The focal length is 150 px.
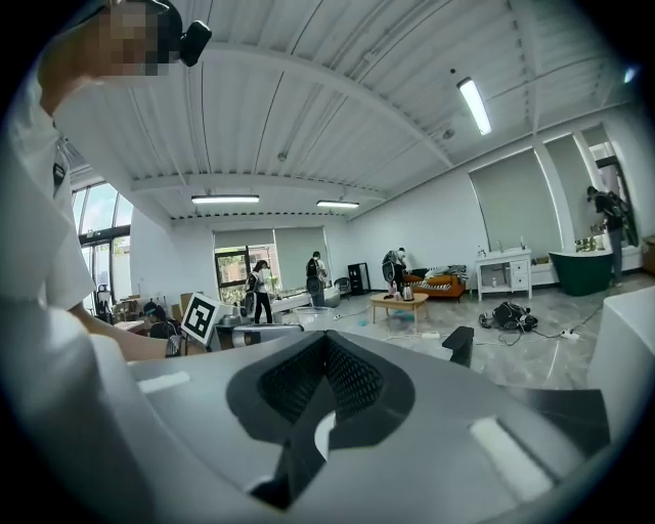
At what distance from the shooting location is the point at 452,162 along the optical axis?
241.1 centimetres

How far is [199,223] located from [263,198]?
6.578ft

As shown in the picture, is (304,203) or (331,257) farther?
(331,257)

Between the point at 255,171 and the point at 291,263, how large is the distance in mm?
2948

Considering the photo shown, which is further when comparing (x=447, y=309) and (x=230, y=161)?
(x=447, y=309)

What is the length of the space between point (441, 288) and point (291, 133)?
3632 mm

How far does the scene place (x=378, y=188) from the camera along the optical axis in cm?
376.9

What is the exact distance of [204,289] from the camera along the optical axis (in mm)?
3346

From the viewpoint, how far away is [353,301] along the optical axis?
4253 millimetres

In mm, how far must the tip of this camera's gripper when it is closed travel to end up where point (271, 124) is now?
2240

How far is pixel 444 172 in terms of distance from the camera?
2826 millimetres

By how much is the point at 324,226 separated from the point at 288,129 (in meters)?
3.732

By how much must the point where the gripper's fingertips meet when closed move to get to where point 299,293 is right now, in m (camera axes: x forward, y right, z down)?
(4.613, -0.890, 1.116)

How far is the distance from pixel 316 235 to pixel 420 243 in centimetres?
318.5

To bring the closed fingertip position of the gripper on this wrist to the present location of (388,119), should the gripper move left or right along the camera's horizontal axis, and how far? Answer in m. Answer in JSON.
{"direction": "right", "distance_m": 0.813}

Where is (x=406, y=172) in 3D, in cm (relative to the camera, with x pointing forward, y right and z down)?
(303.0, 177.8, -188.5)

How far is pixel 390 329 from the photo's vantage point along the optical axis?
7.188ft

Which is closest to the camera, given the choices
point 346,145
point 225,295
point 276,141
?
point 276,141

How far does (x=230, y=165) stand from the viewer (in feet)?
6.513

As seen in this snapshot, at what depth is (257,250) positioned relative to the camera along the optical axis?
4.344 meters

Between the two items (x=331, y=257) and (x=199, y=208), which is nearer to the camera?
(x=199, y=208)

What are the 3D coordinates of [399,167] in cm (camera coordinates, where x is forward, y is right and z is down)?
(282.5, 150.3, -186.0)

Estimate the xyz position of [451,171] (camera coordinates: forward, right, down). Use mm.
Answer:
(2685, 2796, -1909)

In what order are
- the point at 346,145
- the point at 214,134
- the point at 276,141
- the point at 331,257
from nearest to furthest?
the point at 214,134
the point at 276,141
the point at 346,145
the point at 331,257

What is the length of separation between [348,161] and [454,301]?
3367mm

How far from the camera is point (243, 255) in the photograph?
412.3cm

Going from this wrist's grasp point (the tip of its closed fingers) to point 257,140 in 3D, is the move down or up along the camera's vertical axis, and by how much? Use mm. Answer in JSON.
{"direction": "up", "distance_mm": 1583}
